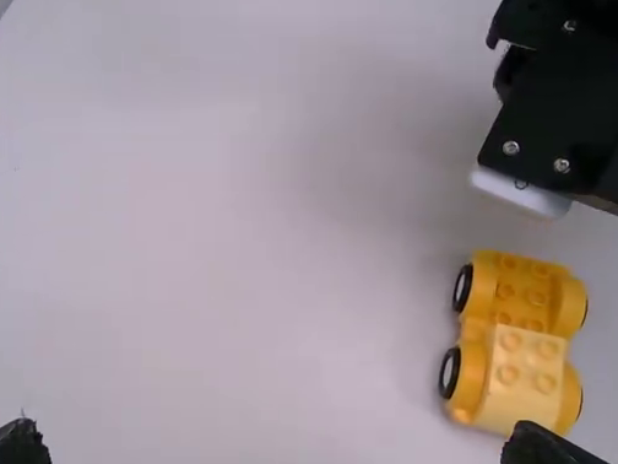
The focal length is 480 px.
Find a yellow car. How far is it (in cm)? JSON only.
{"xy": [508, 373], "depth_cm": 22.1}
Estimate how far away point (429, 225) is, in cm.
29.2
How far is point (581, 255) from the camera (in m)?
0.28
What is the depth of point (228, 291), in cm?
28.9
